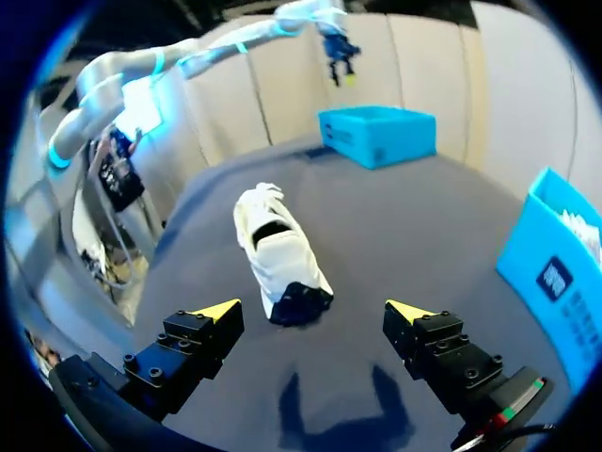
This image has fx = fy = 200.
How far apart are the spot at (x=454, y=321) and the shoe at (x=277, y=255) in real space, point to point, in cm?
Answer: ~14.8 cm
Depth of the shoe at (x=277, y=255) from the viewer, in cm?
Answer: ~17.6 cm
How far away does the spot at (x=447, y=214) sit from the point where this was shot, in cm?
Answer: ~33.7 cm
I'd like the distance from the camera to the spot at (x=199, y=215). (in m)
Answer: ~0.501 m
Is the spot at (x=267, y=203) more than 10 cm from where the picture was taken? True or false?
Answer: True
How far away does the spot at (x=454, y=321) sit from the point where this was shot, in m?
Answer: ~0.064 m
